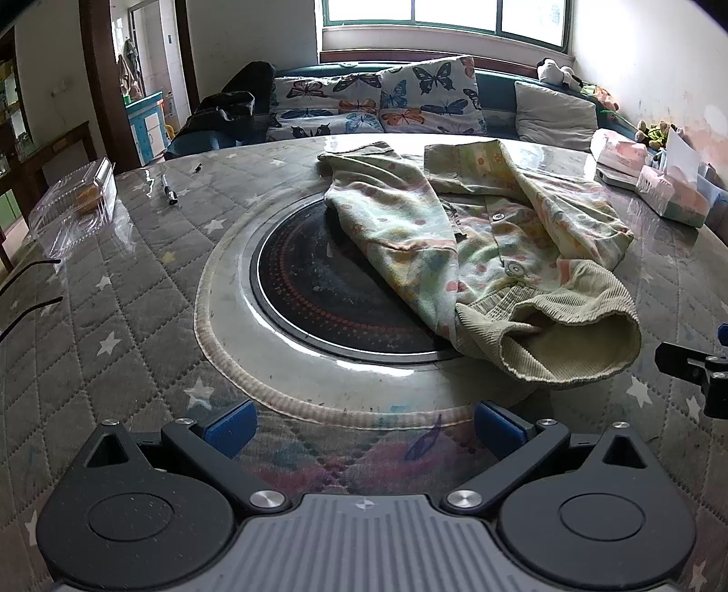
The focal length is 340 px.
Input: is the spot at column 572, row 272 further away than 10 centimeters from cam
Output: yes
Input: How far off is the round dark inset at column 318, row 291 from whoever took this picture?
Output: 25.0 centimeters
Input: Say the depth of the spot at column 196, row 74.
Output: 151.6 centimeters
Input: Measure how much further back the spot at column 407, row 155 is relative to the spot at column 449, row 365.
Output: 22.3 centimeters
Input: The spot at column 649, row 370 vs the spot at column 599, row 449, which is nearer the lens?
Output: the spot at column 599, row 449
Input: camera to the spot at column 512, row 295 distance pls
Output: 23.1 centimeters
